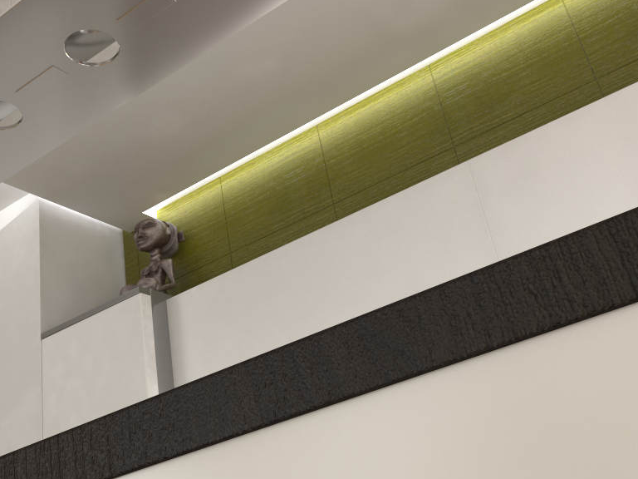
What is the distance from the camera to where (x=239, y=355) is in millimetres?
2482

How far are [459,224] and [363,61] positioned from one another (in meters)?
0.82

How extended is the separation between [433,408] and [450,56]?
247 cm

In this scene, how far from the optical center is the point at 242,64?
8.43 ft

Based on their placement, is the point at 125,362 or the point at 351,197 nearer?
the point at 125,362

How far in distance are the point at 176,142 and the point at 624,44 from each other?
1.66 meters

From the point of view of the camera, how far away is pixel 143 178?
309 centimetres

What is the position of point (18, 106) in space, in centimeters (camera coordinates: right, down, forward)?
(-63, -28, 154)

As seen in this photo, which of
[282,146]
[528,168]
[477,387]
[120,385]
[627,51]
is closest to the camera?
[477,387]

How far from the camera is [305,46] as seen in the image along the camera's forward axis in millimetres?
2543

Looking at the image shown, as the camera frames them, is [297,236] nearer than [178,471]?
No

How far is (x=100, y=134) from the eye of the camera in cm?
278

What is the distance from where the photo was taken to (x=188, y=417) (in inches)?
22.8

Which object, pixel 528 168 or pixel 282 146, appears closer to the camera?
pixel 528 168

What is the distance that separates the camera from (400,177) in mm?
2738

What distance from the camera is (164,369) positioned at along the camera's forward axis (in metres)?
2.59

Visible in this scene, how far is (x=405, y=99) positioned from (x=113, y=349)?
1429 mm

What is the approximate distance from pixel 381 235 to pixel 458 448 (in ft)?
6.10

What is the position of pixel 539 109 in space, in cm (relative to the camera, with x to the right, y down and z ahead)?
(75, -44, 251)

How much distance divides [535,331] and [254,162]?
2.78 m

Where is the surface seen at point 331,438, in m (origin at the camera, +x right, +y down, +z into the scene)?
(0.01, 0.14, 0.51)

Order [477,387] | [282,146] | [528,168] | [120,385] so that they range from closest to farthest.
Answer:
1. [477,387]
2. [528,168]
3. [120,385]
4. [282,146]

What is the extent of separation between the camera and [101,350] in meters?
2.67
